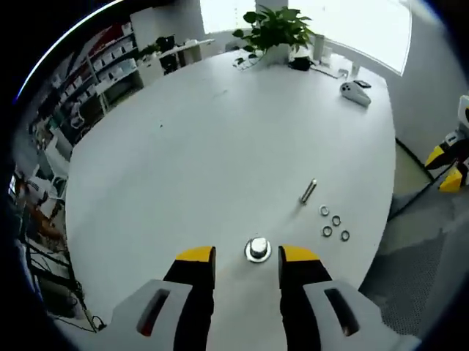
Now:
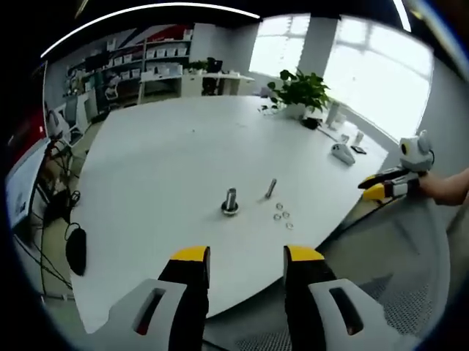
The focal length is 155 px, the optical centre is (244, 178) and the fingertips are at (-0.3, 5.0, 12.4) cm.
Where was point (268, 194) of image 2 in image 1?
[304, 199]
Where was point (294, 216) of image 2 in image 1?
[346, 218]
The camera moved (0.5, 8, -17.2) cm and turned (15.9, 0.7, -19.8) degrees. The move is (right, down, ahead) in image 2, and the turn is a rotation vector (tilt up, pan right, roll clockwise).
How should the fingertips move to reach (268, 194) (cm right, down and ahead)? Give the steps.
Same point in image 1: (304, 199)
Lens distortion: small
With the camera's turn undone = (304, 199) rotated by (-15.9, -0.7, 19.8) degrees = (288, 266)
Disparity in y = 266 − 194 = 72 px
Pixels from centre = 266 − 178 = 88 px
Depth = (focal length × move down − pixels from centre × move ahead) / disparity = (155 × 8 − 88 × (-17.2)) / 72 = (1240 − (-1513.6)) / 72 = 2753.6 / 72 = 38.2 cm
Right of the camera ≈ 6.0 cm
Down from the camera ≈ 4.1 cm
Offset = (right, down, depth) − fingertips = (6.0, 4.1, 38.2) − (-0.3, 5.0, 12.4) = (6.3, -0.9, 25.8) cm
Would the fingertips close on that exact spot? no
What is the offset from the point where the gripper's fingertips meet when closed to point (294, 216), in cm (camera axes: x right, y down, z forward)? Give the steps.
Same point in image 1: (346, 218)
Lens distortion: too large to triangulate
Depth by eye ≈ 35.8 cm
Right of the camera ≈ 12.3 cm
Down from the camera ≈ 9.5 cm
Offset = (right, down, depth) − fingertips = (12.3, 9.5, 35.8) − (-0.3, 5.0, 12.4) = (12.6, 4.5, 23.4) cm
Would the fingertips close on that exact spot? no
